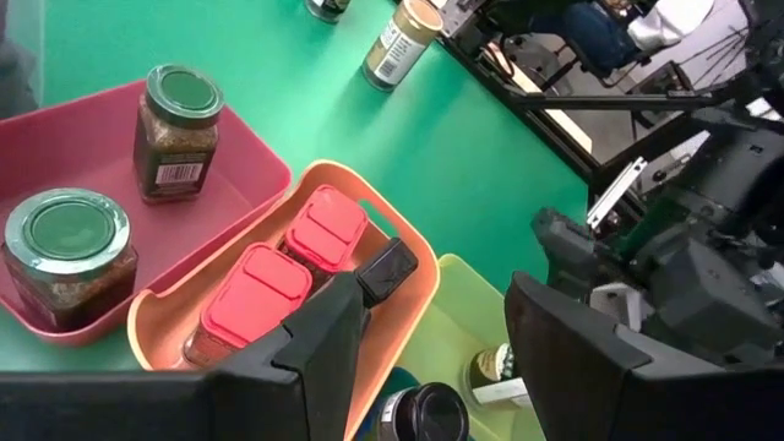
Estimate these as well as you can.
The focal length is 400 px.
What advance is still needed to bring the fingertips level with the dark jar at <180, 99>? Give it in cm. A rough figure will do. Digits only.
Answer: 16
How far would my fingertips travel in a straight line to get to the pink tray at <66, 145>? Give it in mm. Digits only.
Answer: 293
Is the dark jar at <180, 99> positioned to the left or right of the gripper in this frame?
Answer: left
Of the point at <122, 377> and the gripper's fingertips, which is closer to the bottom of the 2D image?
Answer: The point at <122, 377>.
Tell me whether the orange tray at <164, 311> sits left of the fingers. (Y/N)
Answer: Y.
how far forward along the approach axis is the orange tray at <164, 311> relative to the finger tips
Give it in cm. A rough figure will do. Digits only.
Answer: 12
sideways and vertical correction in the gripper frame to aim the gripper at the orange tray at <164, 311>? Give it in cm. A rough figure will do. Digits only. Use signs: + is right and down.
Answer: [-16, 8]
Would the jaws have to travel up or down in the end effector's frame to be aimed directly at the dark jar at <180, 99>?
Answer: up
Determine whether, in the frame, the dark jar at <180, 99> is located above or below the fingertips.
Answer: Above.
